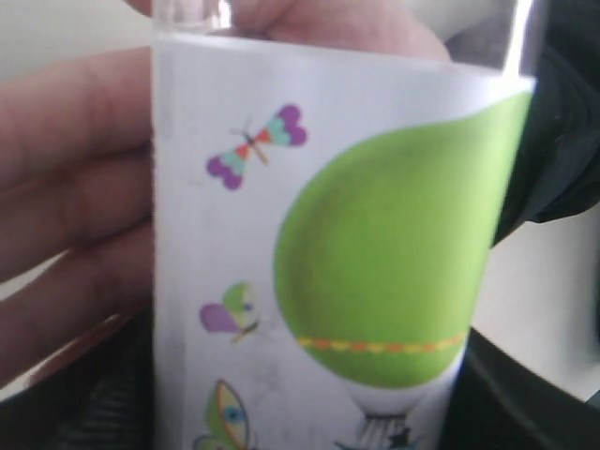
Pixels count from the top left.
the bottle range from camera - 7.0cm
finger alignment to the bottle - 0.5cm right, 5.7cm up
